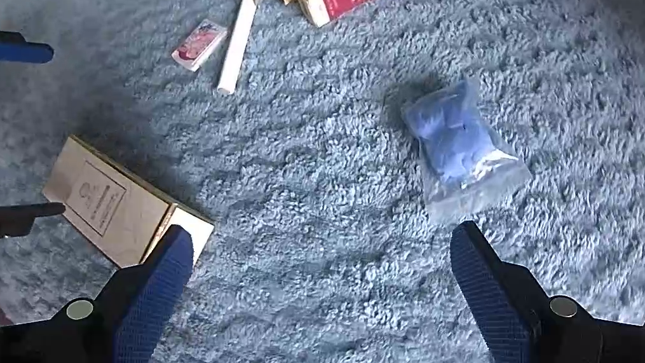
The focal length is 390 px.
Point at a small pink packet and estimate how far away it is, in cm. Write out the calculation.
Pixel: (201, 42)
Opposite edges: (181, 65), (219, 24)
Size in pixels = √((219 - 181)² + (65 - 24)²) = 56 px
True size ≈ 4.4 cm
Distance from the camera = focal length · true size / size in pixels = 390 · 4.4 / 56 = 30.6 cm
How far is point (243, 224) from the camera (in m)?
0.224
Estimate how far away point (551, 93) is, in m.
0.215
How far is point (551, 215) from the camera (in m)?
0.185
